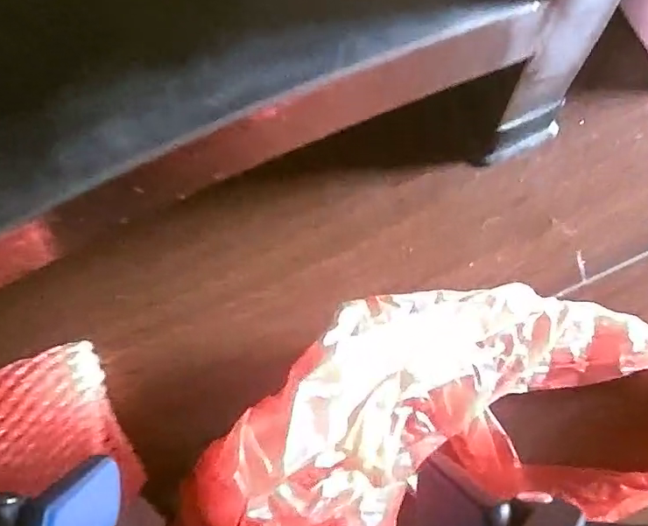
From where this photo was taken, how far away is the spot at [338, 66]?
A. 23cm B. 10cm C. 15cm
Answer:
C
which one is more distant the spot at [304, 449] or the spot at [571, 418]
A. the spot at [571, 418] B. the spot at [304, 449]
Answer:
A
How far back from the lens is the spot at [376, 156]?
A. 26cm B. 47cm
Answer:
A
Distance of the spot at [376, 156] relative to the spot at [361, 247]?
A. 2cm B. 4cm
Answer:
B
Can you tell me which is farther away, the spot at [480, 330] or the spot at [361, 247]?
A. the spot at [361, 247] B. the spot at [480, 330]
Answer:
A
